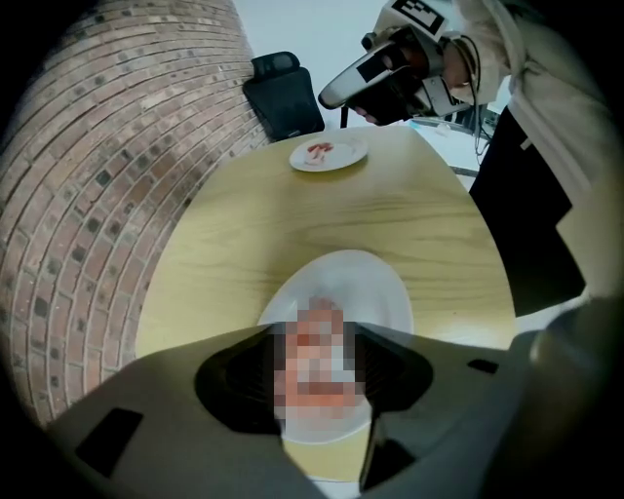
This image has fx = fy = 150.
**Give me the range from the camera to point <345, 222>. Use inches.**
6.8 inches

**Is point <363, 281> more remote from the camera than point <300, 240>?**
nope

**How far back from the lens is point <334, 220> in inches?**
7.0 inches

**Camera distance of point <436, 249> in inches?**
5.1 inches

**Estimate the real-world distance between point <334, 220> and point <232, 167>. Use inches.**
15.2 inches

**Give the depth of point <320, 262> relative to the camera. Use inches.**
5.4 inches

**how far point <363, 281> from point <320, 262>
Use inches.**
1.7 inches

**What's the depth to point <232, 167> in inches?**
14.4 inches

